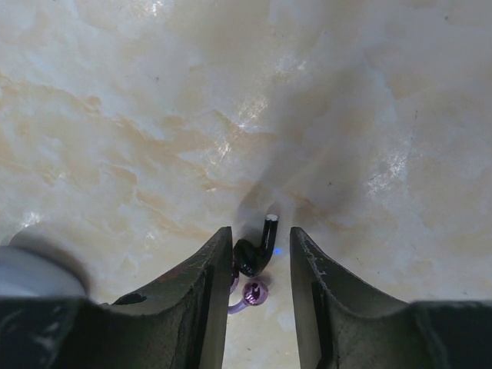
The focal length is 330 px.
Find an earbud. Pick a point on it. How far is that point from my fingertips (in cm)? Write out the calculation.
Where the fingertips would meet: at (261, 232), depth ≈ 14.9 cm
Earbud: at (252, 257), depth ≈ 15.7 cm
Ahead = object depth − fingertip depth = 15.7 − 14.9 = 0.8 cm
Right of the fingertips ≈ -0.4 cm
Down from the fingertips ≈ 1.3 cm
Total distance = √(ahead² + right² + down²) = √(0.8² + (-0.4)² + 1.3²) = 1.6 cm
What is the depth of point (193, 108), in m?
0.141
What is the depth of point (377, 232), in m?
0.148
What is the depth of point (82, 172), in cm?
16.4
